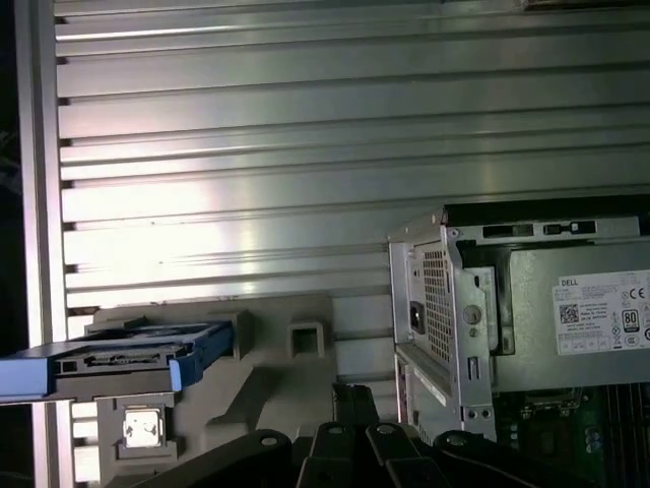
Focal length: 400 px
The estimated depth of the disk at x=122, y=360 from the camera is 0.217 meters.
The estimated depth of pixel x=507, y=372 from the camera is 0.215 meters.
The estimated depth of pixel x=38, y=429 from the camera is 0.364 meters.
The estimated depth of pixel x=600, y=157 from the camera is 0.385 meters.
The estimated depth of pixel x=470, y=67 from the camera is 0.386 meters.
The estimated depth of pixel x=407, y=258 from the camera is 0.360 meters.
